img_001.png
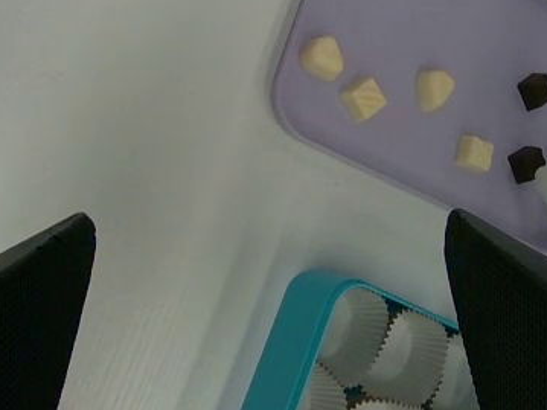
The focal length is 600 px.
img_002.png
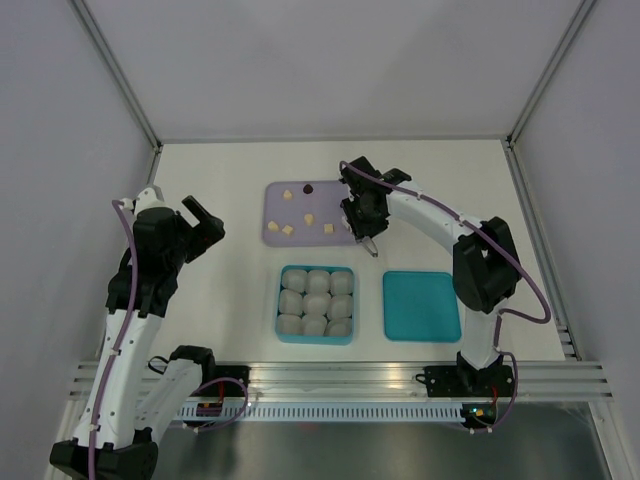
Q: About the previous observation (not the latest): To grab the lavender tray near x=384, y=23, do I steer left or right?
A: Confirmed: right.
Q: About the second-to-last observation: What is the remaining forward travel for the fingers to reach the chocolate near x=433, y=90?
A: 248 mm.
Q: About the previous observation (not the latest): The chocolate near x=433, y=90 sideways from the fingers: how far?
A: 129 mm to the right to line up with the chocolate near x=433, y=90.
